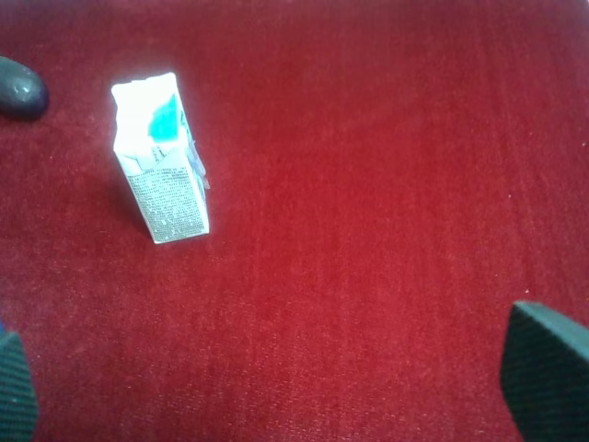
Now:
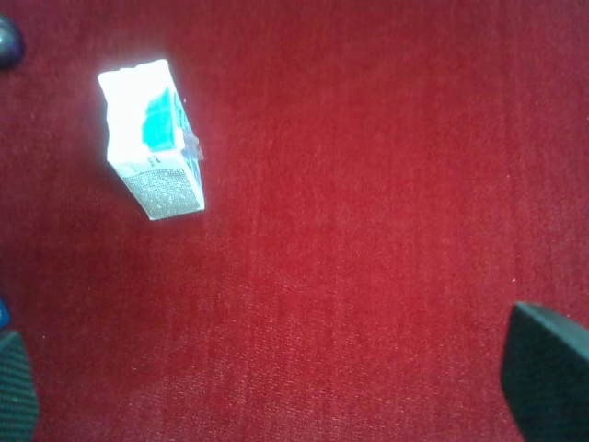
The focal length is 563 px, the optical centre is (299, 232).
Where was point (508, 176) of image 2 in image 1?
[510, 197]
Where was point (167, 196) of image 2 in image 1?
[171, 207]
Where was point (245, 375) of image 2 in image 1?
[245, 392]
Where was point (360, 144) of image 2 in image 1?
[361, 173]
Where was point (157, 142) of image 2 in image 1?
[162, 135]
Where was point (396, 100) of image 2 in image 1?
[394, 136]
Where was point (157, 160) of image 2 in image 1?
[161, 153]
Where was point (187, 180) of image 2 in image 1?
[190, 186]
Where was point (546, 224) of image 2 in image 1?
[554, 239]
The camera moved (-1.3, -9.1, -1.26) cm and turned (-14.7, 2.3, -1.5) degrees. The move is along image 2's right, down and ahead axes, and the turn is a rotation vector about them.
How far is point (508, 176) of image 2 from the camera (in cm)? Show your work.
Match in image 1: (510, 197)
Lens distortion: small
Without the rotation = (510, 197) rotated by (14.7, -2.3, 1.5) degrees = (497, 54)
Shift in y = 54 - 176 = -122 px
Pixels from centre = 54 - 232 = -178 px
Depth = (focal length · move down - pixels from centre · move ahead) / shift = (563 · (-9.1) - (-178) · (-1.26)) / (-122) = (-5123.3 - 224.28) / (-122) = -5347.58 / (-122) = 43.8 cm
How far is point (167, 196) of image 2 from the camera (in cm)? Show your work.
Match in image 1: (171, 207)
Lens distortion: small
Without the rotation = (171, 207) rotated by (14.7, -2.3, 1.5) degrees = (143, 52)
Shift in y = 52 - 196 = -144 px
Pixels from centre = 52 - 232 = -180 px
Depth = (focal length · move down - pixels from centre · move ahead) / shift = (563 · (-9.1) - (-180) · (-1.26)) / (-144) = (-5123.3 - 226.8) / (-144) = -5350.1 / (-144) = 37.2 cm
